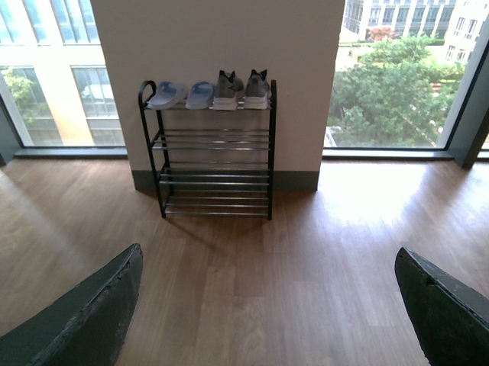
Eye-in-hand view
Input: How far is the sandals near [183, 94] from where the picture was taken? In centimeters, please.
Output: 123 cm.
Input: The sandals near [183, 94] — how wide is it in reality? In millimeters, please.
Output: 123 mm.
